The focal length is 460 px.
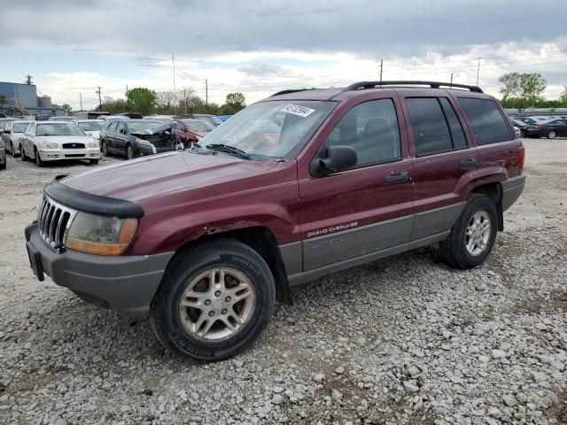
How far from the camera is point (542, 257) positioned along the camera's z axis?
5.29m

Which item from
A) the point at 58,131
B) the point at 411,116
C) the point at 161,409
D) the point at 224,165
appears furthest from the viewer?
the point at 58,131

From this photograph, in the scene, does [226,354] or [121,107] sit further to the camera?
[121,107]

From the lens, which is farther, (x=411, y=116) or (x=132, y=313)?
(x=411, y=116)

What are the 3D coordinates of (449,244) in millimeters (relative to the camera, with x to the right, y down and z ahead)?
(1674, 326, 4664)

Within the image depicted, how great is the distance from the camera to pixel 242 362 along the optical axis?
3.19 m

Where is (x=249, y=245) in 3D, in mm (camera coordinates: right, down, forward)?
(-251, 244, 3402)

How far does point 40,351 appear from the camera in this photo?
3.34m

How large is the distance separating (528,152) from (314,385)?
19.9 meters

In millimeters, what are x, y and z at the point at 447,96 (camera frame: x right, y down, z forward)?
(1642, -1155, 4625)

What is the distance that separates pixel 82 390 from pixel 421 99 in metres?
3.65

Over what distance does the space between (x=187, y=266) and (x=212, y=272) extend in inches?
7.0

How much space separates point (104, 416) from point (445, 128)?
371 cm

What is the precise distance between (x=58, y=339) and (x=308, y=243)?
6.64ft

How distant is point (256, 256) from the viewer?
3.21m

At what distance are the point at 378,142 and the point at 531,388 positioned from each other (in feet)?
6.90

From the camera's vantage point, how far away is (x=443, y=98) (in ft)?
15.0

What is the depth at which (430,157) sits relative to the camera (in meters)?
4.19

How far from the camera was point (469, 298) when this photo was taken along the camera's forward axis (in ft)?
13.8

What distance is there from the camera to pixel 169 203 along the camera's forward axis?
2855 millimetres

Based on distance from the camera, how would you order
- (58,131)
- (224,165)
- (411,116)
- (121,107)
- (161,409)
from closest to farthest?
(161,409) → (224,165) → (411,116) → (58,131) → (121,107)

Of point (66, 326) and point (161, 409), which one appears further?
point (66, 326)

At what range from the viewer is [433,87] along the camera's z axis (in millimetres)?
4715
